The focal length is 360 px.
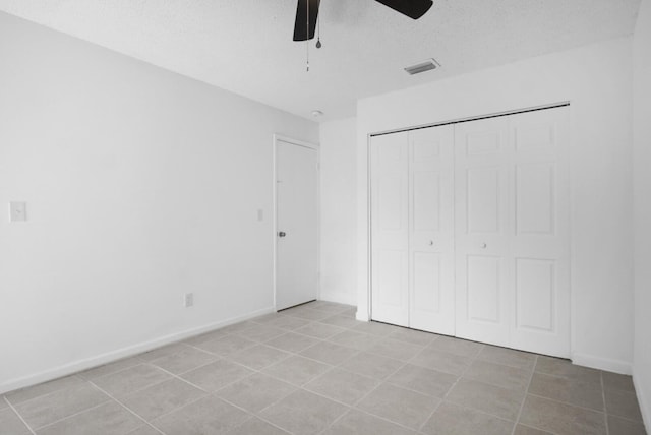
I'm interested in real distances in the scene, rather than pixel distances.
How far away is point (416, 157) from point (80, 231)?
9.88 feet

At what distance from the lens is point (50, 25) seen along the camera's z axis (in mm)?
2512

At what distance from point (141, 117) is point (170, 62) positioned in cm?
53

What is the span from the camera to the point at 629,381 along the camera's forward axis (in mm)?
2488

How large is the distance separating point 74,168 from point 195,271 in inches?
53.8

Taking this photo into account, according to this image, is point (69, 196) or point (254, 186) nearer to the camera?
point (69, 196)

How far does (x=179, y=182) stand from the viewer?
337 centimetres

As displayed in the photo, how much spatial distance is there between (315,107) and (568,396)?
11.8 ft

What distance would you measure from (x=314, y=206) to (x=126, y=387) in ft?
9.99

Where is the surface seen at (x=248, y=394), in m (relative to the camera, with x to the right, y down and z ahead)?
(-0.51, 1.17, 2.36)

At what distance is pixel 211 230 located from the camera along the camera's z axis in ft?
11.9

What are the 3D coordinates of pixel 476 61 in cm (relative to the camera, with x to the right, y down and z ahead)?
(128, -133, 304)

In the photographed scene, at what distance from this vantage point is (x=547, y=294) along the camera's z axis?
2924 mm

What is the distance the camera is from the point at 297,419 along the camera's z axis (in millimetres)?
2076

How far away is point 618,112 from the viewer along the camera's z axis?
262 centimetres

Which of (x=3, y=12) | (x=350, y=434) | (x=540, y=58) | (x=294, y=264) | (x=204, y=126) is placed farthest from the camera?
(x=294, y=264)

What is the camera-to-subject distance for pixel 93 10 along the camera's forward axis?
7.57ft

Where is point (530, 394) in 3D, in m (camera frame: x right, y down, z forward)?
(1.33, 1.16, 2.33)

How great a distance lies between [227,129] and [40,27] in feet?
5.43

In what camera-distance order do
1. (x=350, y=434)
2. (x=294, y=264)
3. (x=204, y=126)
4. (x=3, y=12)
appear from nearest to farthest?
(x=350, y=434) < (x=3, y=12) < (x=204, y=126) < (x=294, y=264)

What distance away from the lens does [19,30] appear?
2.41 m

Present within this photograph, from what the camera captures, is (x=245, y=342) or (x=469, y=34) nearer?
(x=469, y=34)

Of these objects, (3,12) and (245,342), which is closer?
(3,12)
